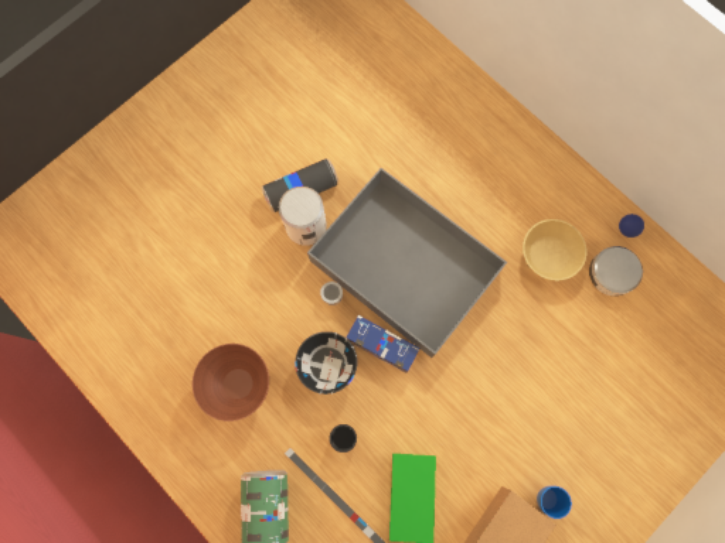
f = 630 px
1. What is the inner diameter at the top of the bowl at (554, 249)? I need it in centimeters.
10.5 cm
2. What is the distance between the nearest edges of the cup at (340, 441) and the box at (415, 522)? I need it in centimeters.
6.3 cm
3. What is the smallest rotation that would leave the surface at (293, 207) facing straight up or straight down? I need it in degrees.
0 degrees
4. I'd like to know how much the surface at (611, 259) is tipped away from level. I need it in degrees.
1 degree
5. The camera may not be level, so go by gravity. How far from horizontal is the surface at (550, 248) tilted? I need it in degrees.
0 degrees
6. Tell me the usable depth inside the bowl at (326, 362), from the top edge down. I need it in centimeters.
4.4 cm
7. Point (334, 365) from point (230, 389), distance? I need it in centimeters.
18.4 cm
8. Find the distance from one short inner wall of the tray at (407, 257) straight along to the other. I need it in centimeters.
27.0 cm
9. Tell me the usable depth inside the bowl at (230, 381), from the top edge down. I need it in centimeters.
6.1 cm
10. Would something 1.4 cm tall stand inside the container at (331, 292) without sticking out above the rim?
yes
